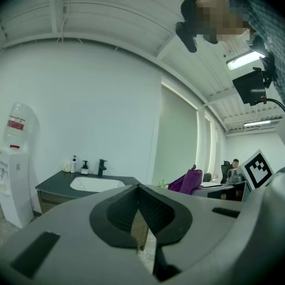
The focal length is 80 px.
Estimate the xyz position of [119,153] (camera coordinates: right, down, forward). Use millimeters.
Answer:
(-272, 130, 966)

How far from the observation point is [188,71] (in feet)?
4.58

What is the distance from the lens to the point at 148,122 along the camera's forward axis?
3.909 ft

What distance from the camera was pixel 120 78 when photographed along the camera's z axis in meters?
1.01

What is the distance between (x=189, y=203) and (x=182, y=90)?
2.25 metres

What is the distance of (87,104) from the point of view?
0.80 metres

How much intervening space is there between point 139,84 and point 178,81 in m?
1.13

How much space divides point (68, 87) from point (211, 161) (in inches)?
160.22

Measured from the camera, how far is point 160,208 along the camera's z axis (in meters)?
0.07

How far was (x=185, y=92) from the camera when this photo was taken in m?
1.76

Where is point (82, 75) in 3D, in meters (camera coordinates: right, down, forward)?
(-0.757, -0.886, 0.760)

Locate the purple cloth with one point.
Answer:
(188, 181)

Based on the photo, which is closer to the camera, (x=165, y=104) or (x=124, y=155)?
(x=124, y=155)

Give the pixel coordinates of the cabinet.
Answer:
[58, 198]

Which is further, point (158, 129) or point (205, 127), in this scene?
point (205, 127)

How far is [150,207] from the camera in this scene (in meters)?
0.08

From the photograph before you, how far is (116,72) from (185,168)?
223.6cm

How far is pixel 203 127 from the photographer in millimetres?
2174

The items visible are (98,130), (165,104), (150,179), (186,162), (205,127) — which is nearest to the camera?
(98,130)
